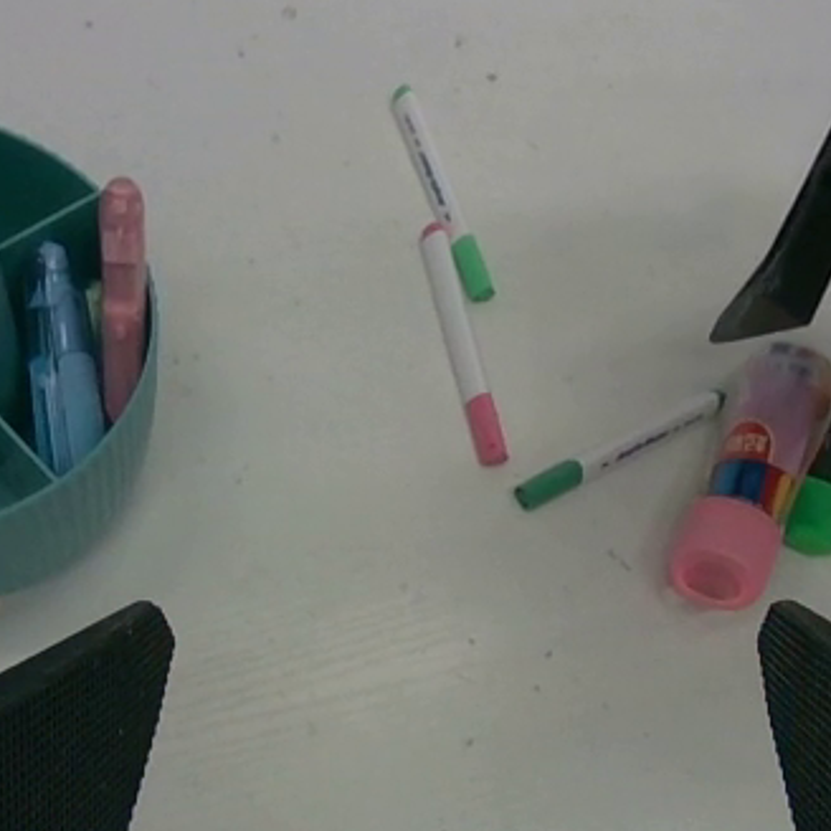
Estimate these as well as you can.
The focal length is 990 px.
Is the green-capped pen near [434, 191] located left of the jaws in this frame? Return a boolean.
true
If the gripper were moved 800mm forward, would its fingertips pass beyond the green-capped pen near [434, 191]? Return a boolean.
true
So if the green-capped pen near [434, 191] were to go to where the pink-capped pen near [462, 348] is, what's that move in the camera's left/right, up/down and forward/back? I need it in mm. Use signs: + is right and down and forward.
(+15, +81, -30)
